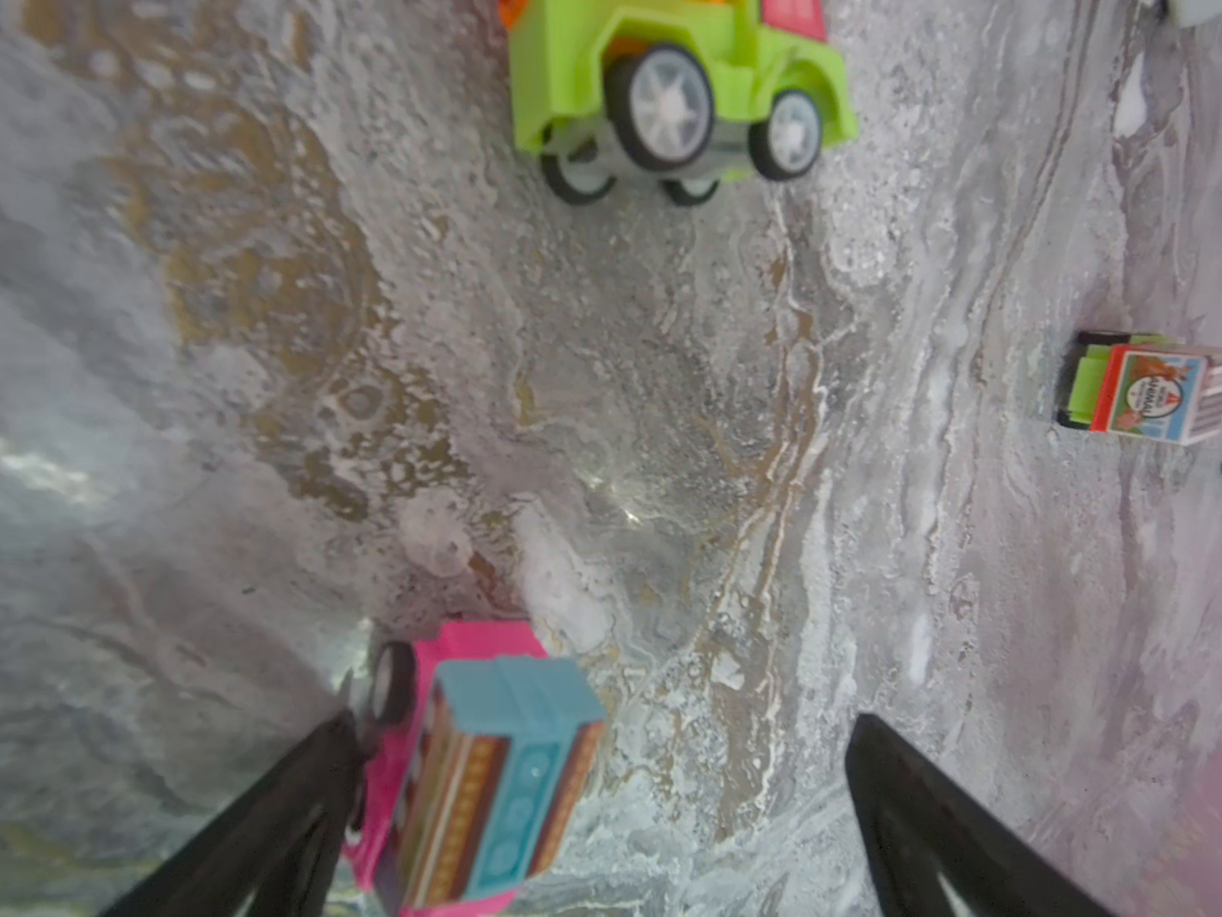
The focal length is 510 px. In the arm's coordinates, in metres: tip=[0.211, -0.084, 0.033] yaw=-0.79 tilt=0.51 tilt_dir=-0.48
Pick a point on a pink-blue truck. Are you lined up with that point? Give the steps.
Pink-blue truck: pixel (484, 779)
Spot straight below the gripper: (554, 662)
Error right in the image: about -0.023 m
Error up in the image: about 0.012 m (measured in the arm's xy plane; from this camera angle, the point appears below the landing spot)
Image right, in the arm's axes = (cos(yaw), sin(yaw)) = (cos(-0.79), sin(-0.79)) = (0.704, -0.710)
Image up, in the arm's axes = (-sin(yaw), cos(yaw)) = (0.710, 0.704)
Move = error right * image right + error up * image up = -0.023 * (0.704, -0.710) + 0.012 * (0.710, 0.704) = (-0.008, 0.025) m
Goal = tip + move = (0.211, -0.084) + (-0.008, 0.025) = (0.203, -0.059) m
Length of the move = sqrt((-0.008)^2 + 0.025^2) = 0.026 m
Lined up (within 0.02 m)? 0.026 >= 0.02, so no
